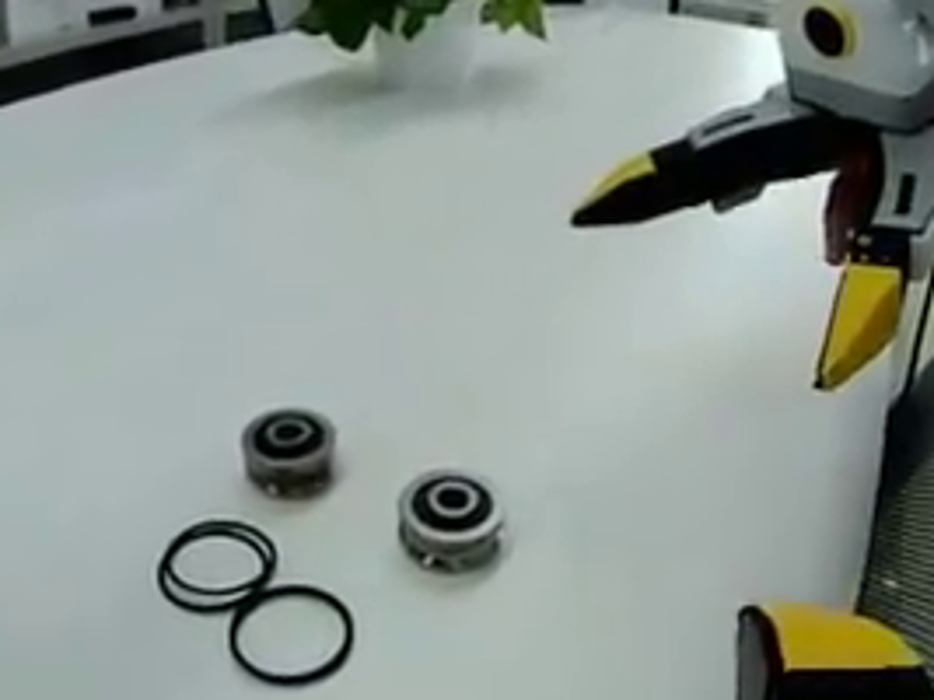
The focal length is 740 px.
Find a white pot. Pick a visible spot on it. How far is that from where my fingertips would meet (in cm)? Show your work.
Where the fingertips would meet: at (405, 625), depth ~ 11.6 cm
White pot: at (435, 57), depth ~ 93.3 cm
Ahead = object depth - fingertip depth = 93.3 - 11.6 = 81.7 cm
Right of the fingertips ~ 6.3 cm
Down from the fingertips ~ -34.7 cm
Distance = sqrt(ahead**2 + right**2 + down**2) = sqrt(81.7**2 + 6.3**2 + (-34.7)**2) = 89.0 cm
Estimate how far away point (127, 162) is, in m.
0.734
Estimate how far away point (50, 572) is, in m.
0.265
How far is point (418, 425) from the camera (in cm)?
35.2
